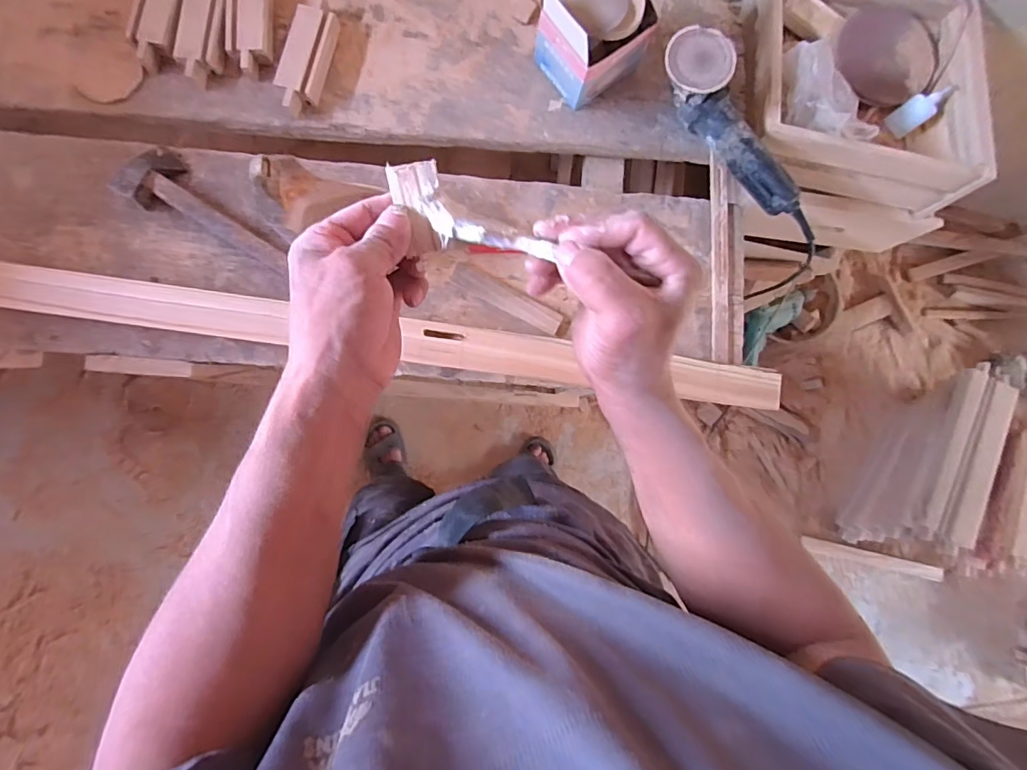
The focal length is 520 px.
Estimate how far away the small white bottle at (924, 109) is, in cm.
85.4
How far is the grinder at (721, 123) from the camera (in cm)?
74.7
